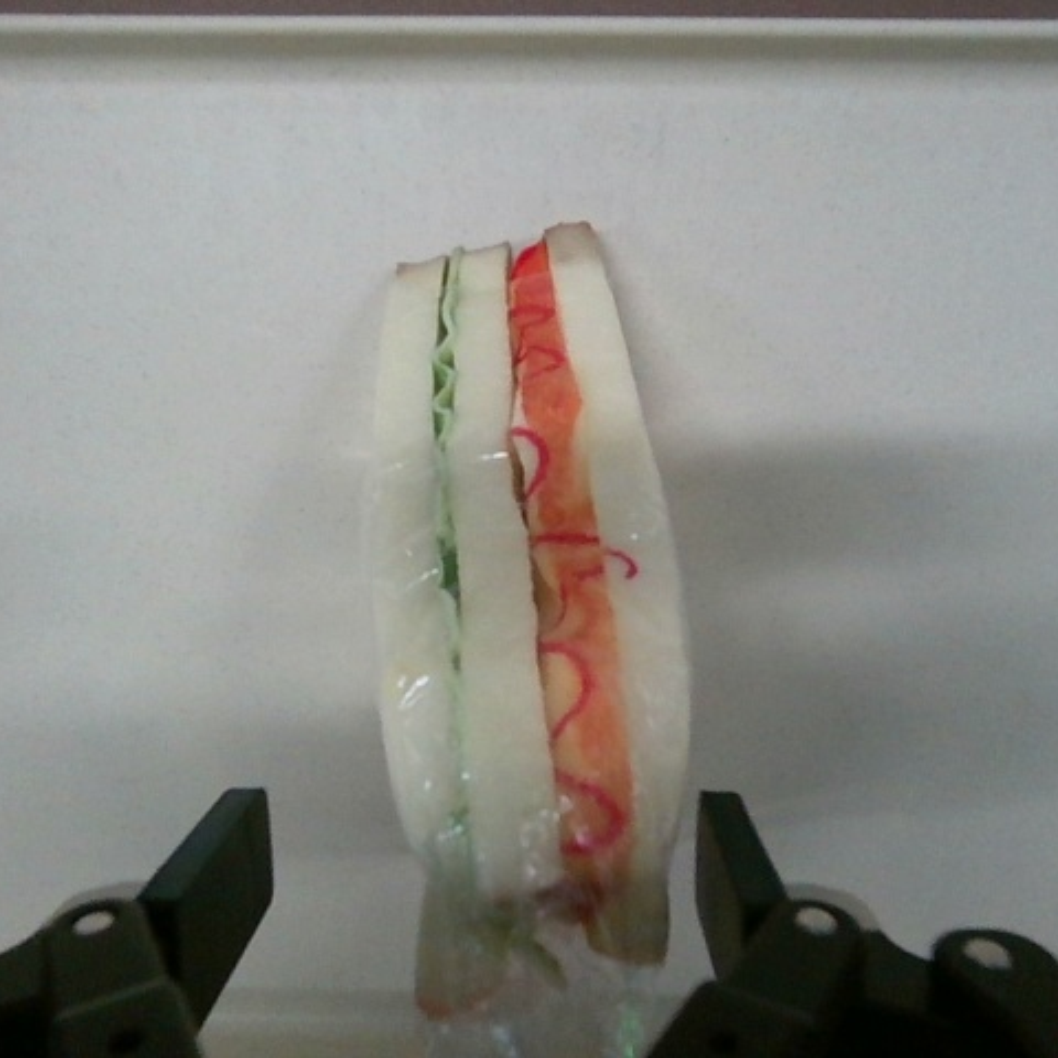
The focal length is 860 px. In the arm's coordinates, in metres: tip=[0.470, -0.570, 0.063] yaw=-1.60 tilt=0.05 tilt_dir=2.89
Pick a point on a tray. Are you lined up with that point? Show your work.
Tray: pixel (944, 333)
Going straight down, the gripper lands at: (489, 814)
Error right in the image ≈ 0.105 m
Error up in the image ≈ 0.089 m
Image right, in the arm's axes = (cos(yaw), sin(yaw)) = (cos(-1.60), sin(-1.60)) = (-0.029, -1.000)
Image up, in the arm's axes = (-sin(yaw), cos(yaw)) = (1.000, -0.029)
Move = error right × image right + error up × image up = 0.105 × (-0.029, -1.000) + 0.089 × (1.000, -0.029) = (0.086, -0.108) m
Goal = tip + move = (0.470, -0.570) + (0.086, -0.108) = (0.556, -0.678) m
Length of the move = √(0.086² + (-0.108)²) = 0.138 m
Lined up (within 0.02 m)? 0.138 ≥ 0.02, so no
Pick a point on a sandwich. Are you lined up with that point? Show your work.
Sandwich: pixel (527, 598)
Going straight down, the gripper lands at: (489, 814)
Error right in the image ≈ 0.009 m
Error up in the image ≈ 0.048 m
Image right, in the arm's axes = (cos(yaw), sin(yaw)) = (cos(-1.60), sin(-1.60)) = (-0.029, -1.000)
Image up, in the arm's axes = (-sin(yaw), cos(yaw)) = (1.000, -0.029)
Move = error right × image right + error up × image up = 0.009 × (-0.029, -1.000) + 0.048 × (1.000, -0.029) = (0.048, -0.010) m
Goal = tip + move = (0.470, -0.570) + (0.048, -0.010) = (0.518, -0.580) m
Length of the move = √(0.048² + (-0.010)²) = 0.049 m
Lined up (within 0.02 m)? 0.049 ≥ 0.02, so no
